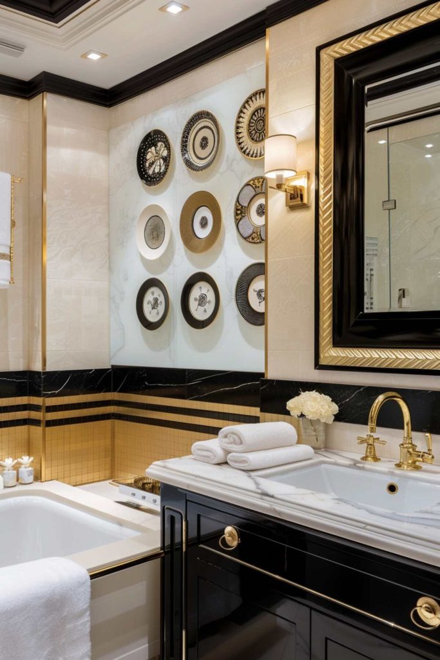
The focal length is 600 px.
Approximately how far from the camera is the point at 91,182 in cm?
330

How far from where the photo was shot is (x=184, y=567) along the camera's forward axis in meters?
1.82

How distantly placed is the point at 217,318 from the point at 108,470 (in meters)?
1.21

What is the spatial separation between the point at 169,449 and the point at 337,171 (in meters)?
1.57

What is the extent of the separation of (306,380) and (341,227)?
22.2 inches

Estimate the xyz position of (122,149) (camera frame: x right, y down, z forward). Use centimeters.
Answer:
(-54, -99, 329)

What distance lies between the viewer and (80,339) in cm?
324

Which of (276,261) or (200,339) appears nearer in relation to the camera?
(276,261)

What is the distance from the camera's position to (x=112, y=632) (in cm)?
199

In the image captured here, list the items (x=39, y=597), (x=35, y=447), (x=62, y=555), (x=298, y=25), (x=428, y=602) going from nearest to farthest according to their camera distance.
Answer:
(x=428, y=602) < (x=39, y=597) < (x=298, y=25) < (x=62, y=555) < (x=35, y=447)

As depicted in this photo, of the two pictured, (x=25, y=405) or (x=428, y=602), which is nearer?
(x=428, y=602)

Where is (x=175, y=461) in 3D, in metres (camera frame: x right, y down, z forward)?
(-0.14, 0.42, 1.91)

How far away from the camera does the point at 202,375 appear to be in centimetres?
278

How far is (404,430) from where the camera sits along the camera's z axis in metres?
1.74

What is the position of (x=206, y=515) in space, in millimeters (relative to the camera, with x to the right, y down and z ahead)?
(-39, 540, 1734)

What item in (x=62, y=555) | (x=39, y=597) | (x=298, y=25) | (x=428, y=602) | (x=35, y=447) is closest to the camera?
(x=428, y=602)

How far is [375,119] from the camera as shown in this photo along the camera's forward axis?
6.47ft

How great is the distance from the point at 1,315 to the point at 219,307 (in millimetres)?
1207

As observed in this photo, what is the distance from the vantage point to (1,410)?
3.09 m

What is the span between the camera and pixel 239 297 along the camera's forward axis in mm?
2609

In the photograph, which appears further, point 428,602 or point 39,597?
point 39,597

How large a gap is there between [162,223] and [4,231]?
771 millimetres

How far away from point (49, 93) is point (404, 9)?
193 cm
